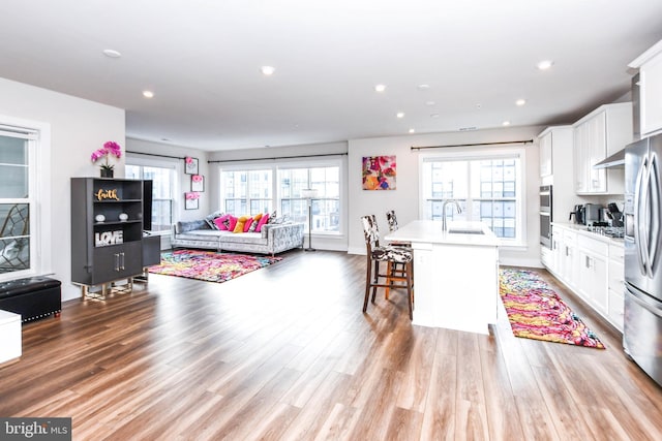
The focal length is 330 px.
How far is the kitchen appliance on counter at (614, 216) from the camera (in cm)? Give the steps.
Edge pixels: (611, 202), (620, 227)
Actual size ≈ 32.1 cm
Size in the image = sqrt((620 - 611)^2 + (227 - 202)^2) = 27 px
Distance from the camera = focal length * actual size / size in the image = 330 * 32.1 / 27 = 392.3 cm
